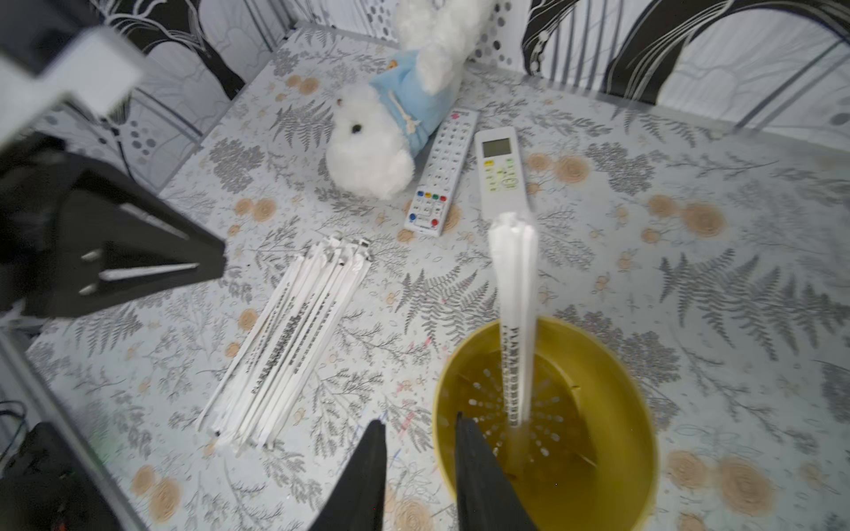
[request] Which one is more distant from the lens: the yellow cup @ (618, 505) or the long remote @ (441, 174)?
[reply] the long remote
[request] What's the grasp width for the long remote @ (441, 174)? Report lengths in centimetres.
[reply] about 4.8 cm
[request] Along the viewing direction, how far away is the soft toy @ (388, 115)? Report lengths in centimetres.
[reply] about 34.8 cm
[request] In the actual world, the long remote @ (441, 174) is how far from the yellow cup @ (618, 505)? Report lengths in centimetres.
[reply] about 33.8 cm
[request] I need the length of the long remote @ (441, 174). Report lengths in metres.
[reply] about 0.178 m
